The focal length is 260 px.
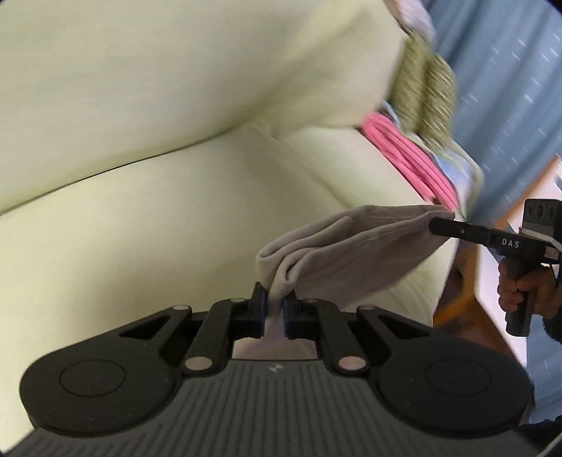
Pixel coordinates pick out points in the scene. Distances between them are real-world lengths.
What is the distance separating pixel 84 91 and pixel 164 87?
0.113m

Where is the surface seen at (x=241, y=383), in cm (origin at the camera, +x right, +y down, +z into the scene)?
(-0.8, 3.7, 5.4)

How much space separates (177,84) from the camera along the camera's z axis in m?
0.307

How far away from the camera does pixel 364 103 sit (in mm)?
704

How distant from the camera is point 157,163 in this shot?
40.0 cm

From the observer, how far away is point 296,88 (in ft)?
1.758

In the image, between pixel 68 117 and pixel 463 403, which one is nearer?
pixel 463 403

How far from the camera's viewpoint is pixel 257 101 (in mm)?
477

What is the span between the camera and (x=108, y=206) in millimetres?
316

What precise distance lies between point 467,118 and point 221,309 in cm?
148.8

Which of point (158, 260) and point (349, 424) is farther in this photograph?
point (158, 260)

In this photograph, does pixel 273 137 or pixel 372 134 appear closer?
pixel 273 137

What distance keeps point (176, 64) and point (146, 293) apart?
0.948 ft

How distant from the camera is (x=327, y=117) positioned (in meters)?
0.657

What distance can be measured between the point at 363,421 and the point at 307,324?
0.169 ft

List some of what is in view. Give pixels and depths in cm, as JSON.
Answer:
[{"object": "green sofa", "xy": [175, 210], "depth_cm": 36.1}]

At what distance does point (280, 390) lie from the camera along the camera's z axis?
0.051 metres

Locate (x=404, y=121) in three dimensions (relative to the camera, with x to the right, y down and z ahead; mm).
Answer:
(438, -351, 764)
